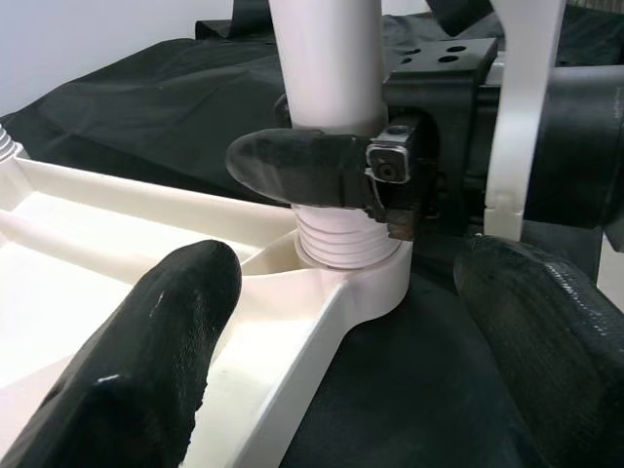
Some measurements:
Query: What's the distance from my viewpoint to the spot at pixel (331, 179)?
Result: Maybe 12.6 cm.
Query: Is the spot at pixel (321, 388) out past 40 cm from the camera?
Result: no
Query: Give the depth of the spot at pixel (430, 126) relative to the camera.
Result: 11.5 cm or so.
